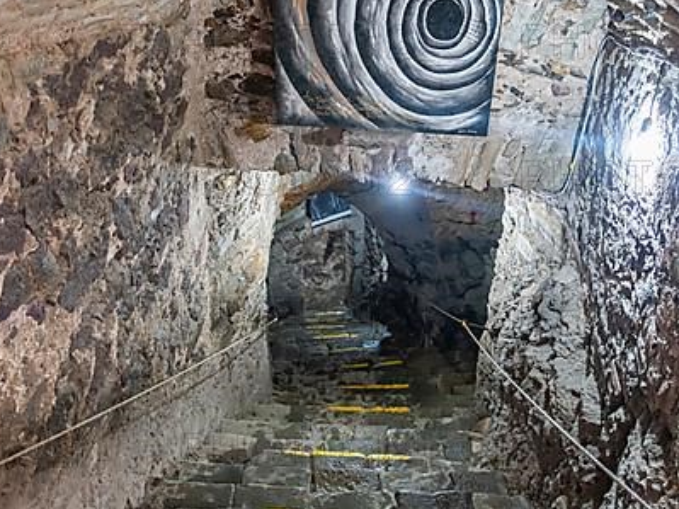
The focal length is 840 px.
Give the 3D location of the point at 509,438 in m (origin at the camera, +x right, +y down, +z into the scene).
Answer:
(0.68, 0.73, 3.36)

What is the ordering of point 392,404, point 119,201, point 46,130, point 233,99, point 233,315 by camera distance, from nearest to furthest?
point 46,130 → point 119,201 → point 233,99 → point 233,315 → point 392,404

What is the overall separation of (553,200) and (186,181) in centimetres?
140

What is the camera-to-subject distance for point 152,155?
2.85 m

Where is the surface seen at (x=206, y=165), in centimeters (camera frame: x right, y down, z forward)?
(-51, -34, 322)

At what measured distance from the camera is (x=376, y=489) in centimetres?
329

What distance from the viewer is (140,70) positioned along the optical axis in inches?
106

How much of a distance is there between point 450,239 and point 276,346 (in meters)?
1.82

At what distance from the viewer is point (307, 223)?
8748 millimetres

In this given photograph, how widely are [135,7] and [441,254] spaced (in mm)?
4640

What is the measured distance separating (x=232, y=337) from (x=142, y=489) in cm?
121

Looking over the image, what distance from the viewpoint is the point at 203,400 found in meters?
3.64

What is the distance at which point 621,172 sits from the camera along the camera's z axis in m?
2.48

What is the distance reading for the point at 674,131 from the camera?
81.6 inches

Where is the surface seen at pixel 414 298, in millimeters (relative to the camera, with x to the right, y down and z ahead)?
(664, 391, 7474)

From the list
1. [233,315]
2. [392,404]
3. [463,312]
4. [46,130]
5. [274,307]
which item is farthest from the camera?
[274,307]

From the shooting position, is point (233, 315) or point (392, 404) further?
point (392, 404)

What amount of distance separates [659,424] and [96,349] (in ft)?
5.20

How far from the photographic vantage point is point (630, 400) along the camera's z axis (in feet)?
7.47

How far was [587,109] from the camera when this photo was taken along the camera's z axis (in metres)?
2.89

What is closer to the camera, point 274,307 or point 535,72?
point 535,72

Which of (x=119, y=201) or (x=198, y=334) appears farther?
(x=198, y=334)

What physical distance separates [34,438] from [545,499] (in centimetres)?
170
